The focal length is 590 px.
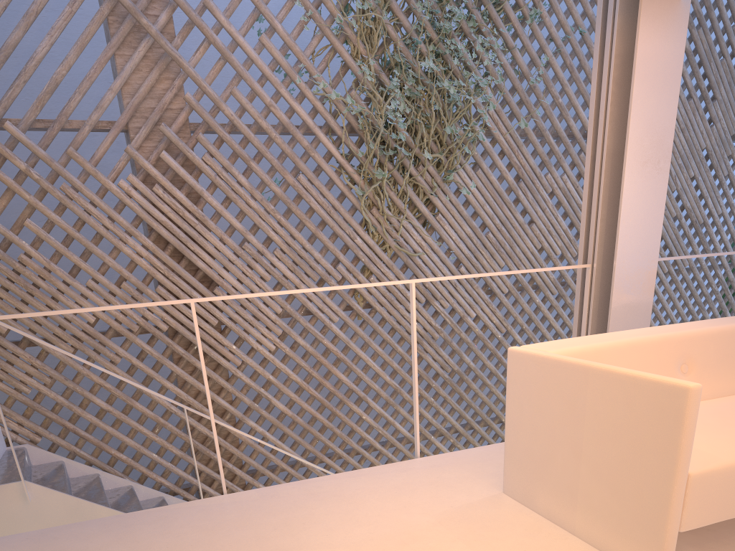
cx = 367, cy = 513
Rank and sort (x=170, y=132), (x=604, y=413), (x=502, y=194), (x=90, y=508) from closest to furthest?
(x=604, y=413)
(x=90, y=508)
(x=170, y=132)
(x=502, y=194)

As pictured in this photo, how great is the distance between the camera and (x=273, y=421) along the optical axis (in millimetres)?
2976

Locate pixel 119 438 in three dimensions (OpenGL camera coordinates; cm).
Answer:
(-112, 34, -267)

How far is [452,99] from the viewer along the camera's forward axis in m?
2.78

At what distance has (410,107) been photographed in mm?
2765

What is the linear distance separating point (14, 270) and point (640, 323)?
231 centimetres

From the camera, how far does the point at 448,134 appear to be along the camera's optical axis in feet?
9.70

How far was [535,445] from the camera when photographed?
128cm

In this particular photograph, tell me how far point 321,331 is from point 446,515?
194 cm

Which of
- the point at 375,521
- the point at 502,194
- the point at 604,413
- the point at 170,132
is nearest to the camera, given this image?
the point at 604,413

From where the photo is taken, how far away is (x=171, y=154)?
247cm

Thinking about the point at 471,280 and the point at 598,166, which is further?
the point at 471,280

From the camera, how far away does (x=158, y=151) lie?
2.42 meters

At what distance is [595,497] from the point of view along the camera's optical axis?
3.72 feet

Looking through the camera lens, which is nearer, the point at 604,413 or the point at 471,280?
the point at 604,413

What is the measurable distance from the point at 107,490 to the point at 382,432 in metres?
1.45

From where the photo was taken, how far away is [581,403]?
3.67ft

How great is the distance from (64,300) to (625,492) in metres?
2.30

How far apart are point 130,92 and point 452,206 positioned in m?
1.54

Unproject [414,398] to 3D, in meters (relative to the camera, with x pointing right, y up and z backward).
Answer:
(0.13, 0.32, -1.67)

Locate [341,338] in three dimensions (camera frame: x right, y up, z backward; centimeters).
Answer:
(-13, 89, -300)

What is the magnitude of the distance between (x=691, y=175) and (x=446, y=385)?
209 cm

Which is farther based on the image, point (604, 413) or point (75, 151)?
point (75, 151)
